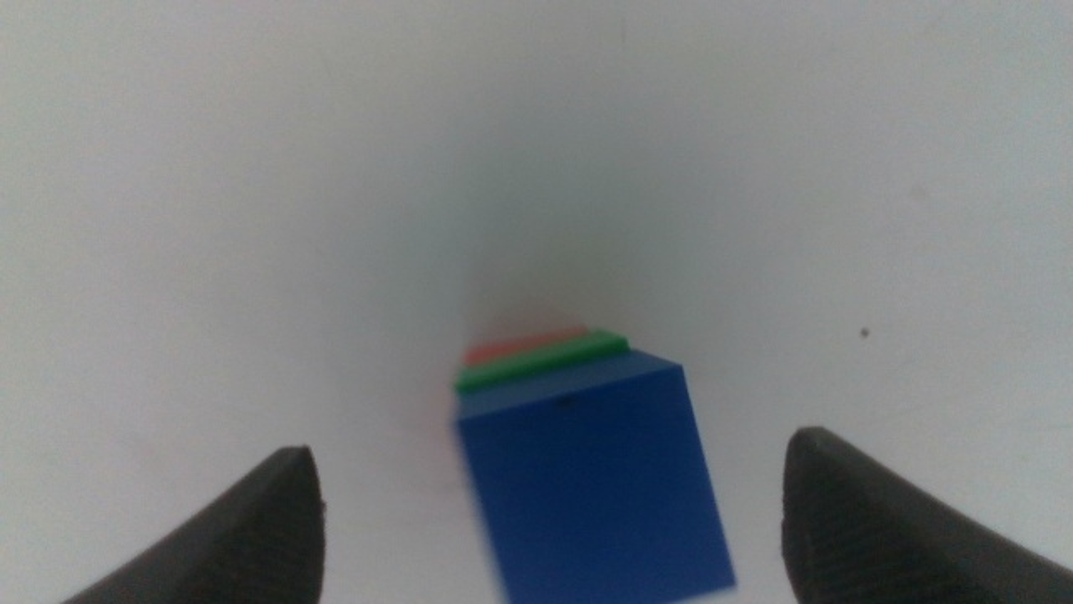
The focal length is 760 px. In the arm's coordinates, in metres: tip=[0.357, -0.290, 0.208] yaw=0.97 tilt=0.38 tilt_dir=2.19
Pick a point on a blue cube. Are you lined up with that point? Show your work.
Blue cube: pixel (579, 435)
Spot straight below the gripper: (521, 433)
Offset right in the image ≈ 0.013 m
Offset up in the image ≈ -0.001 m
Image right, in the arm's axes = (cos(yaw), sin(yaw)) = (cos(0.97), sin(0.97)) = (0.565, 0.825)
Image up, in the arm's axes = (-sin(yaw), cos(yaw)) = (-0.825, 0.565)
Move = offset right · image right + offset up · image up = 0.013 · (0.565, 0.825) + (-0.001) · (-0.825, 0.565) = (0.008, 0.010) m
Target = tip + move = (0.357, -0.290) + (0.008, 0.010) = (0.365, -0.280) m
Length of the move = √(0.008² + 0.010²) = 0.013 m
Lined up (within 0.02 m)? 0.013 < 0.02, so yes
